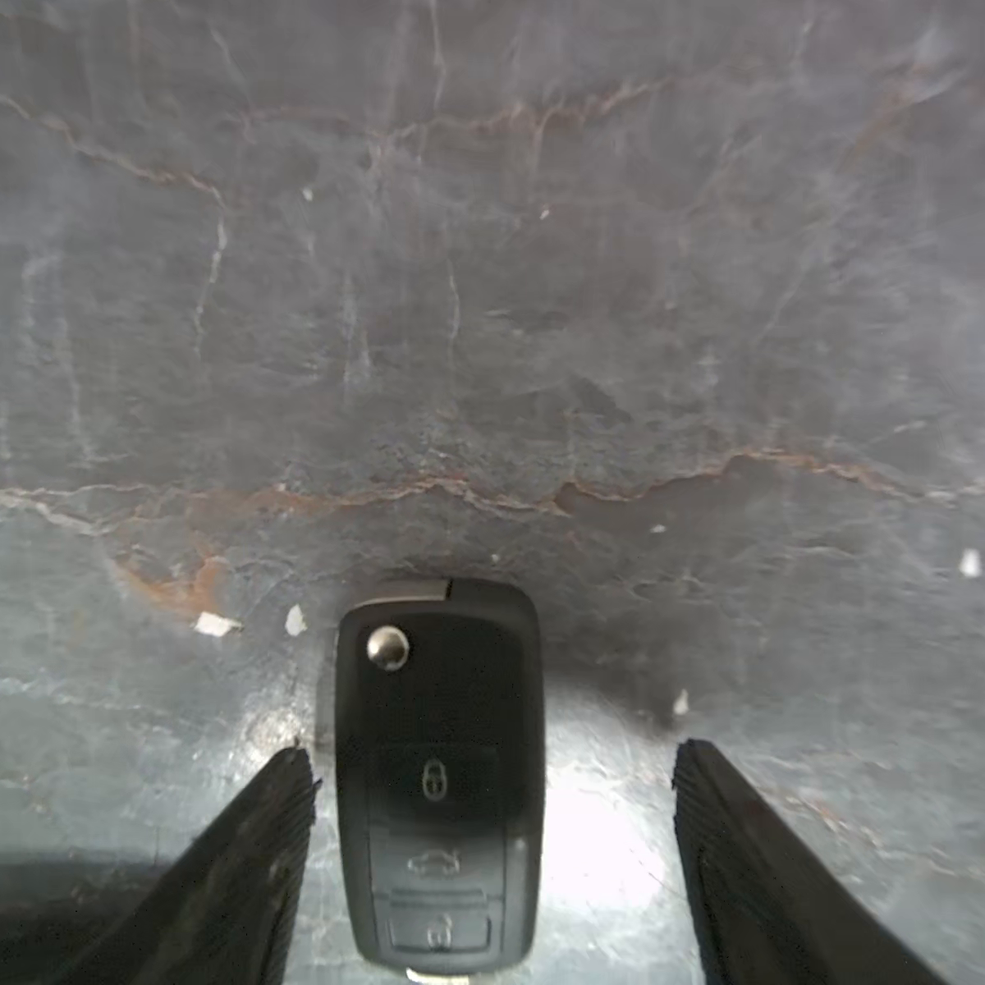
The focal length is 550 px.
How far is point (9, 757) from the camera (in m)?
0.10
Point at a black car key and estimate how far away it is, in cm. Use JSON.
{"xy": [437, 648], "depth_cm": 8.4}
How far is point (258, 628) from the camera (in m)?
0.10
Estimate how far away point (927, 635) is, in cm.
10.1
